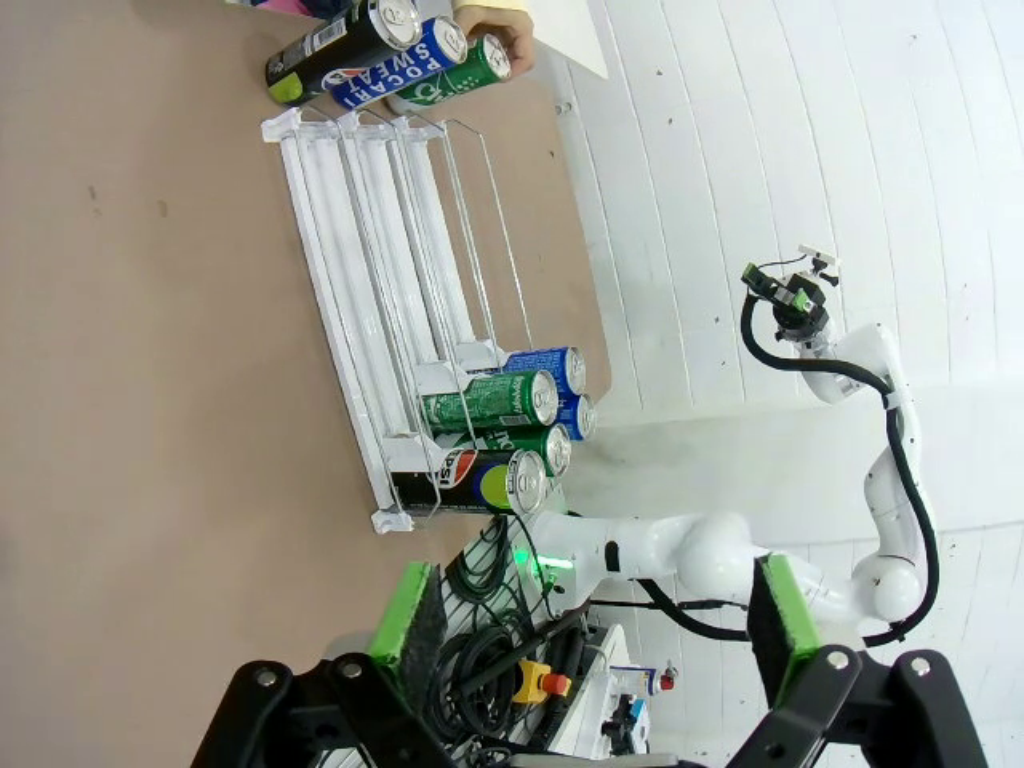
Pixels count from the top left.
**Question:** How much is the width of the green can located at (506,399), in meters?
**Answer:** About 0.046 m.

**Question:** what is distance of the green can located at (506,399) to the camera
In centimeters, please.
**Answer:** Approximately 51.7 cm.

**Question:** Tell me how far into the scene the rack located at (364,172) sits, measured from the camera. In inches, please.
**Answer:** Maybe 20.6 in.

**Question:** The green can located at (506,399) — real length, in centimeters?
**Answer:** Best guess, 13.0 cm.

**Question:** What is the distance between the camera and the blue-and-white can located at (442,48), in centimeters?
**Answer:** About 44.5 cm from the camera.

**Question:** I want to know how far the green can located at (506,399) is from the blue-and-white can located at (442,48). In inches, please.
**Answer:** approx 12.6 in

